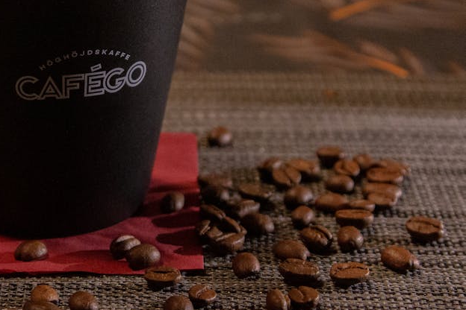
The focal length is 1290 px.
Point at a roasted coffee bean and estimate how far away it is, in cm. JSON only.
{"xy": [300, 272], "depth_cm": 35.4}
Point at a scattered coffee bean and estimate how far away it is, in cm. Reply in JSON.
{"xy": [349, 273], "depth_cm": 35.6}
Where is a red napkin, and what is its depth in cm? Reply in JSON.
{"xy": [59, 250], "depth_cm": 37.0}
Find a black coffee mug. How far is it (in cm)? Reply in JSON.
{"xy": [30, 77], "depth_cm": 34.4}
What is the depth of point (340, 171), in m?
0.410
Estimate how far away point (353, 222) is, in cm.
38.2
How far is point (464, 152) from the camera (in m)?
0.423
